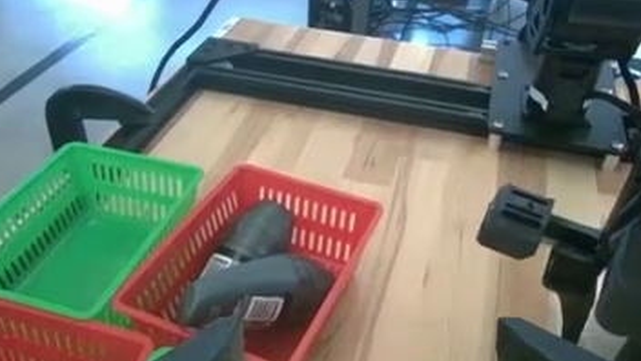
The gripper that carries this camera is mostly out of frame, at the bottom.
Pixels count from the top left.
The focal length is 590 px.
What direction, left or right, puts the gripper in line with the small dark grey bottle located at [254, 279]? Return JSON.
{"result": "left"}
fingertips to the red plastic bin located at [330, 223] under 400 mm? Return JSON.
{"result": true}
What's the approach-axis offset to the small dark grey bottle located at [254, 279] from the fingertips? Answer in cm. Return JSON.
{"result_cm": 20.9}
